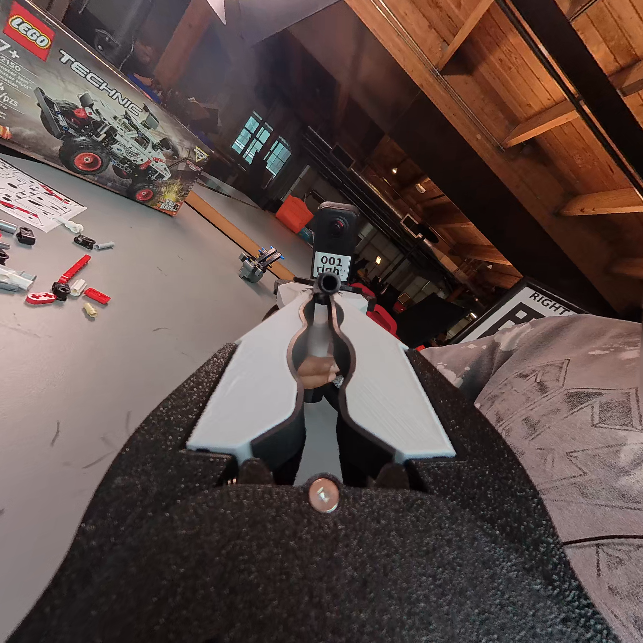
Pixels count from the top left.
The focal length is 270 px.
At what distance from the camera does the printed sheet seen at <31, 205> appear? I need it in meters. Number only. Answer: 0.261
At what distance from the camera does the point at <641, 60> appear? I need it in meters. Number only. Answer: 2.115
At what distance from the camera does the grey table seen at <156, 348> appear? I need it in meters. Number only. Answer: 0.230
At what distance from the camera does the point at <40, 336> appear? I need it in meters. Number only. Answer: 0.170
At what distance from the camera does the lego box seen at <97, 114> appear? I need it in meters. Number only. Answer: 0.338
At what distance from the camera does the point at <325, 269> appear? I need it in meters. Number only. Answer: 0.303
